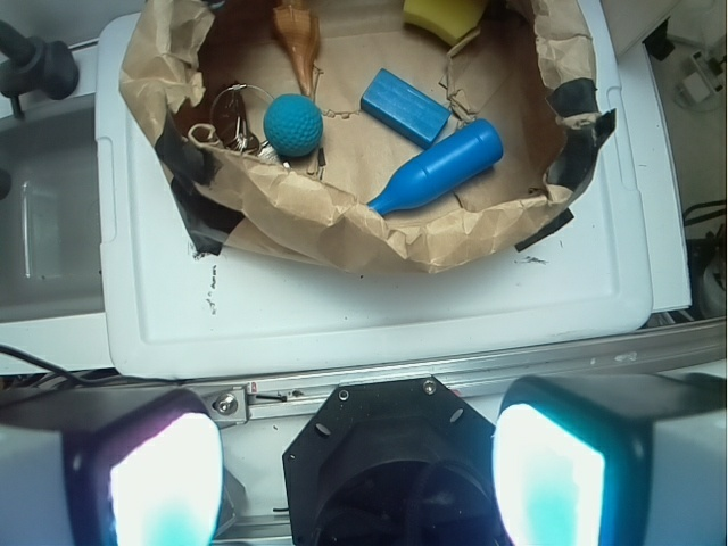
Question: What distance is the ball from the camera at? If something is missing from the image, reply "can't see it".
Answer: Approx. 255 millimetres

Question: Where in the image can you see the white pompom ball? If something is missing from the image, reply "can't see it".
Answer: can't see it

